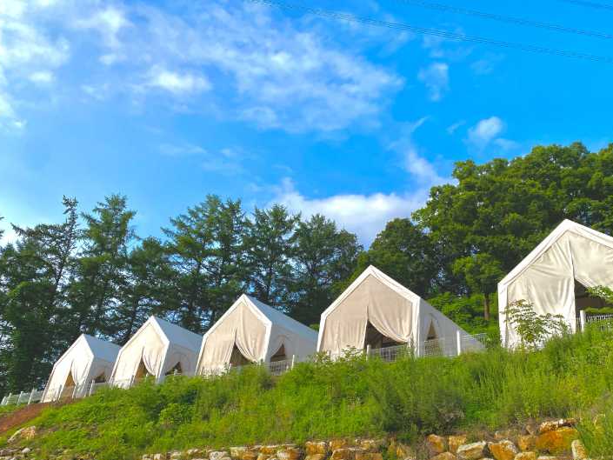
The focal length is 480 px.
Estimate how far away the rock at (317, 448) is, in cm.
785.9
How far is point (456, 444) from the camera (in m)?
6.81
